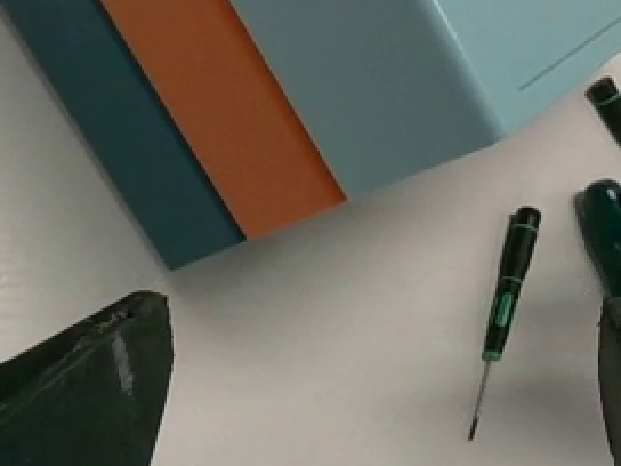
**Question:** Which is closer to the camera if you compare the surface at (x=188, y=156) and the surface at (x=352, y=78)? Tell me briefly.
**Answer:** Going with the surface at (x=352, y=78).

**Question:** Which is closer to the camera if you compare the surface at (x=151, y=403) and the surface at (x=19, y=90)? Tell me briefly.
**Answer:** Going with the surface at (x=151, y=403).

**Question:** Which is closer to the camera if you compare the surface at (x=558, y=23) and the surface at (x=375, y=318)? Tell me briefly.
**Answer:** Going with the surface at (x=558, y=23).

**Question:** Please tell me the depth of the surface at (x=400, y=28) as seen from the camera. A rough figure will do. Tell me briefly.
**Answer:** Depth: 24 cm.

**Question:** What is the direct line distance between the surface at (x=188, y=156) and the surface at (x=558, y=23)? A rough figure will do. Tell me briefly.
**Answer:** About 16 cm, straight-line.

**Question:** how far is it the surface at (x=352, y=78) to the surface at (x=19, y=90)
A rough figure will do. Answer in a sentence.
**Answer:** It comes to 21 cm.

